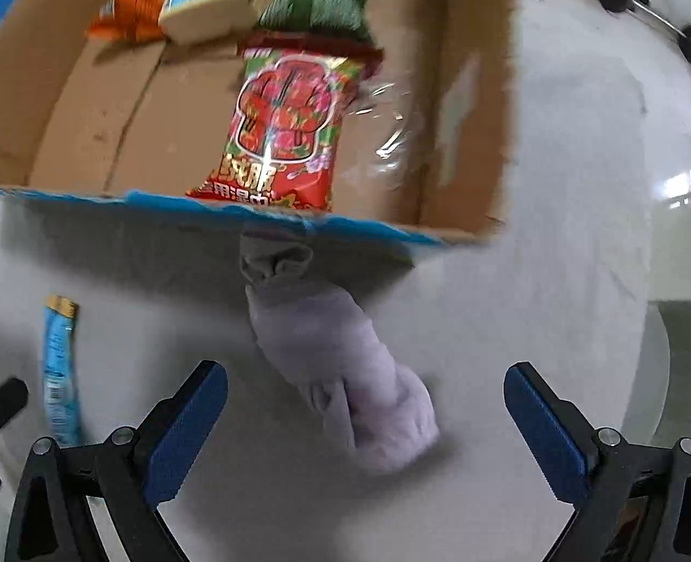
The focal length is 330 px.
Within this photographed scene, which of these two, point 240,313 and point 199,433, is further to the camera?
point 240,313

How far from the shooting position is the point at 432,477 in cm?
17.1

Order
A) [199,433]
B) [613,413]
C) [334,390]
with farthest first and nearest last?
[613,413]
[334,390]
[199,433]

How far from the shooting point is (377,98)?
17.3 cm

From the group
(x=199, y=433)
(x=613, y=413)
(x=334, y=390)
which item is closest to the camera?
(x=199, y=433)

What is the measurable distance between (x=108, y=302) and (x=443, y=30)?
28.9cm

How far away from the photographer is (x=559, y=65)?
17.9 centimetres

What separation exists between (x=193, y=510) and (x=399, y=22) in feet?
1.174

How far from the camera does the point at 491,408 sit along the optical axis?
172 millimetres

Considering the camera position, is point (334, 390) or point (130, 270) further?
point (130, 270)

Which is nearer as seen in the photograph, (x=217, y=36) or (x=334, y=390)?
(x=334, y=390)

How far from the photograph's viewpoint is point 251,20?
173mm

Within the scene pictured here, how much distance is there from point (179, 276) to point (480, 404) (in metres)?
0.189

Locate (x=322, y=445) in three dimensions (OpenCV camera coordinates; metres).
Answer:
(-0.014, 0.093, 0.174)

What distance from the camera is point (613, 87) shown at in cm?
17.8

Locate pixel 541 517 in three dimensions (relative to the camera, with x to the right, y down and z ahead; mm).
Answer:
(138, 175, 167)

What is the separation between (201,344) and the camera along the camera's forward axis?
0.585 ft

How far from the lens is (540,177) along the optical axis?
0.579 feet

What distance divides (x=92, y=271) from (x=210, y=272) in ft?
0.319

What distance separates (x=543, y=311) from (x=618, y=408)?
0.110m

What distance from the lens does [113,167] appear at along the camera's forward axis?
7.03 inches

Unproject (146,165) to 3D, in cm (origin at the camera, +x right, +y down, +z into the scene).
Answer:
(-12.9, -7.2, 17.8)

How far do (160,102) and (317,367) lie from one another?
20.0 centimetres
